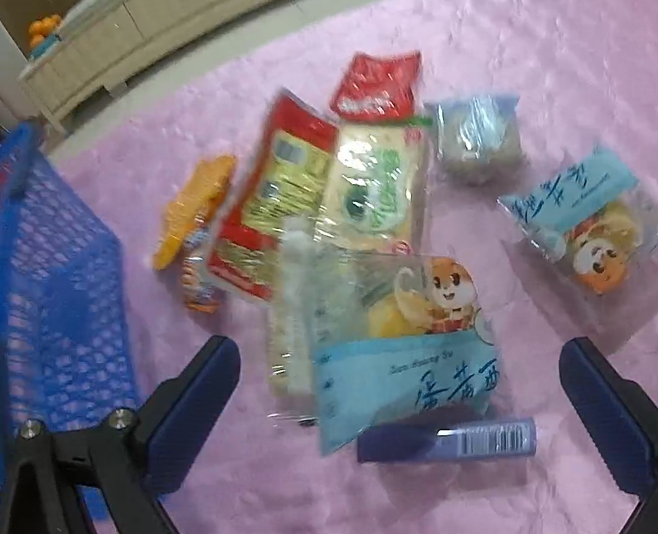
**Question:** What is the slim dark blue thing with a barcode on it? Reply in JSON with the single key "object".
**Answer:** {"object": "small dark blue packet"}

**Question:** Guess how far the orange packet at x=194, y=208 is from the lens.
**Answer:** 23.9 centimetres

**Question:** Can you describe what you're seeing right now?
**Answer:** Several colourful snack packets are spread on a pink, wrinkled cloth between two dark gripper fingers, with a blue plastic basket on the left and a pale cabinet in the background.

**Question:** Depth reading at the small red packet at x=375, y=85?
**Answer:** 26.2 centimetres

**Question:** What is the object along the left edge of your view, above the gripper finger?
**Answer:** A blue plastic basket

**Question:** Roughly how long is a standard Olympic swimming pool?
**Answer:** 50 metres

